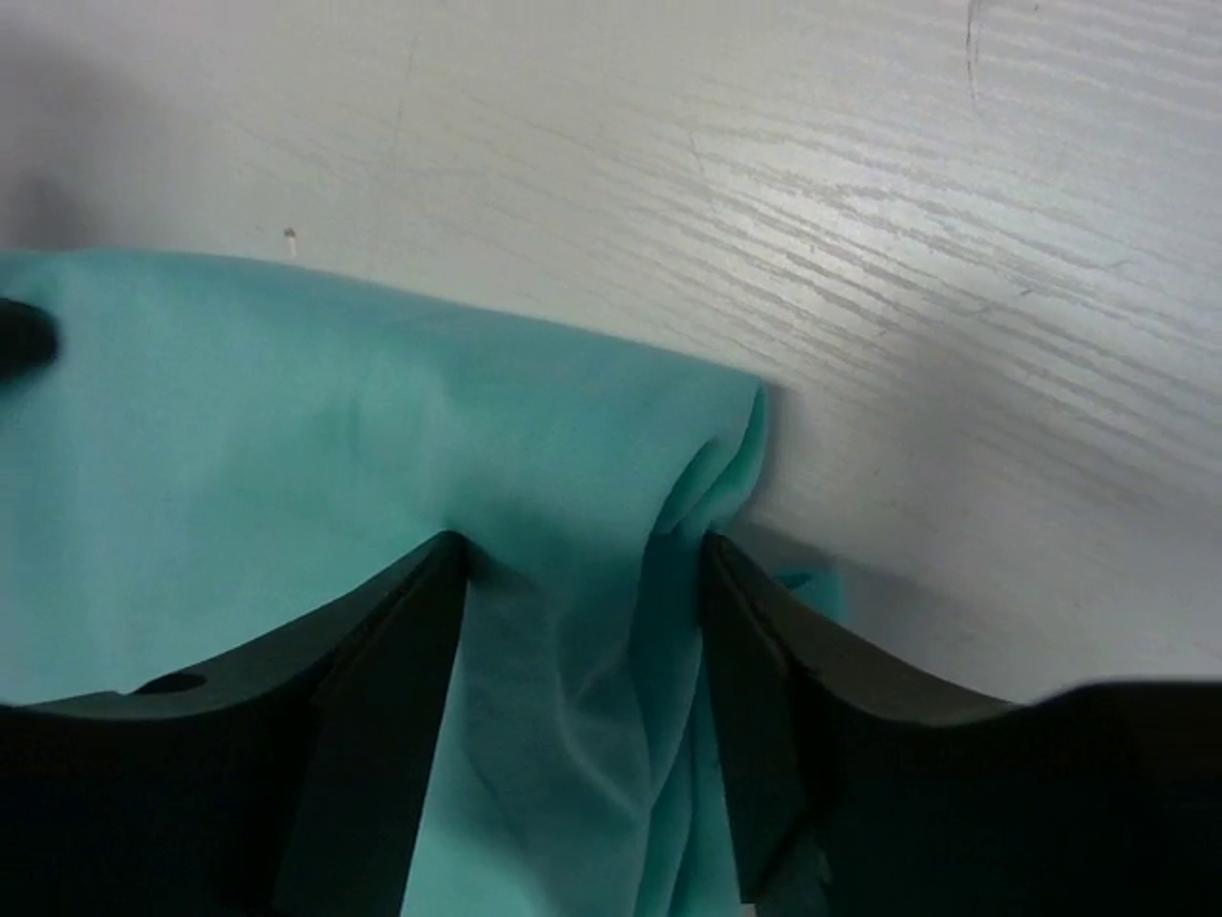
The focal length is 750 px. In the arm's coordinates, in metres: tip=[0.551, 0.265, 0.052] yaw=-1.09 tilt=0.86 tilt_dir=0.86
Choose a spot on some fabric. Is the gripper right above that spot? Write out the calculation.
Fabric: at (249, 430)
Spot straight below the gripper: (579, 553)
Offset right in the image ≈ -0.084 m
Offset up in the image ≈ 0.022 m
Image right, in the arm's axes = (cos(yaw), sin(yaw)) = (cos(-1.09), sin(-1.09)) = (0.462, -0.887)
Image up, in the arm's axes = (-sin(yaw), cos(yaw)) = (0.887, 0.462)
Move = offset right · image right + offset up · image up = -0.084 · (0.462, -0.887) + 0.022 · (0.887, 0.462) = (-0.019, 0.085) m
New position = tip + move = (0.551, 0.265) + (-0.019, 0.085) = (0.532, 0.350) m
Length of the move = √((-0.019)² + 0.085²) = 0.087 m
Lined up (within 0.02 m)? 0.087 ≥ 0.02, so no
